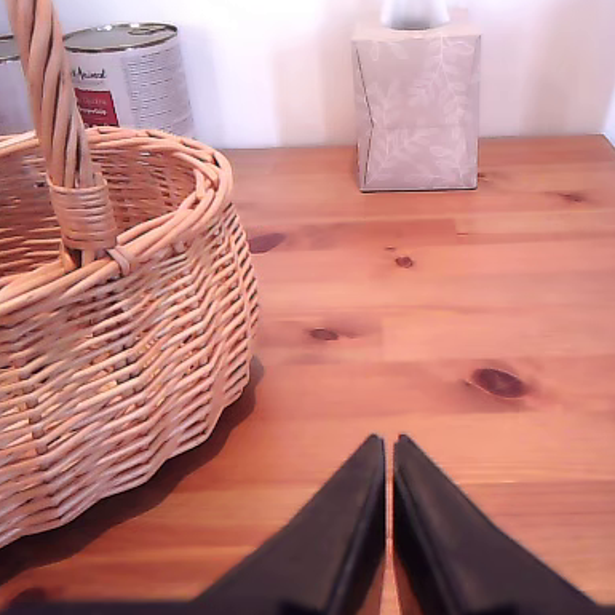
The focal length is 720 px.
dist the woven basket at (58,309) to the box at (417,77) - 15 inches
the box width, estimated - 4 inches
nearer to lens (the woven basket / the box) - The woven basket
